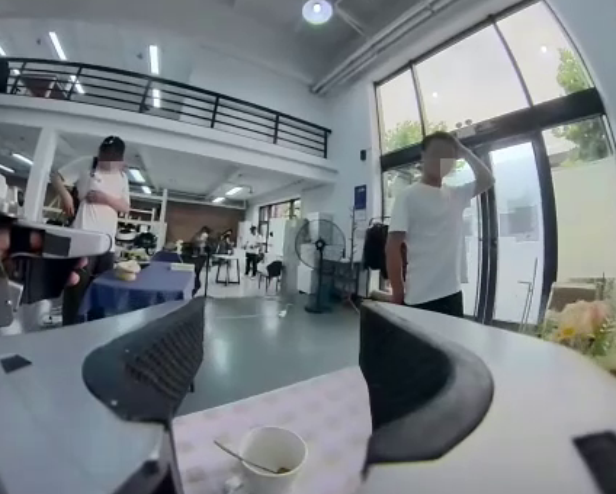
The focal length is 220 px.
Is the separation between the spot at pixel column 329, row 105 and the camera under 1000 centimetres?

yes

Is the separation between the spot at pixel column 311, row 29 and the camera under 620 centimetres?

yes

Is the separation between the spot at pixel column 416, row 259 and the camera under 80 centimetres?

no

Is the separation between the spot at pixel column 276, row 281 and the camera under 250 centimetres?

no

